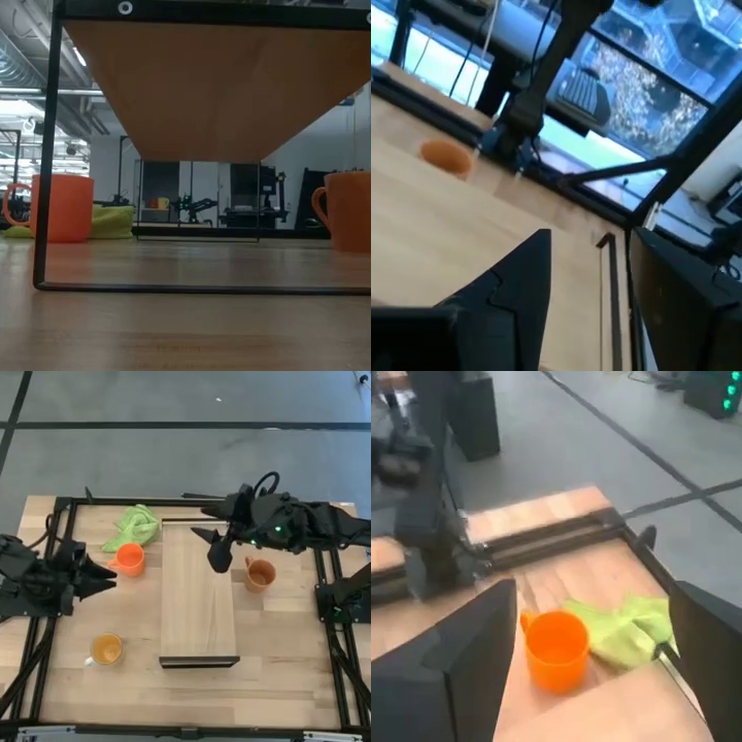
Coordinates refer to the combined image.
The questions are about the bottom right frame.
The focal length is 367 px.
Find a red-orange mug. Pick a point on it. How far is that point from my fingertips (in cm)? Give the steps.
Where the fingertips would meet: at (597, 603), depth ≈ 10.9 cm
Red-orange mug: at (556, 649), depth ≈ 55.0 cm
Ahead = object depth − fingertip depth = 55.0 − 10.9 = 44.1 cm
Right of the fingertips ≈ -2.0 cm
Down from the fingertips ≈ 14.4 cm
Total distance = √(ahead² + right² + down²) = √(44.1² + (-2.0)² + 14.4²) = 46.4 cm
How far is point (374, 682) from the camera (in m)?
0.037
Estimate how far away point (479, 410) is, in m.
2.415
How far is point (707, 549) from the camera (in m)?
2.060
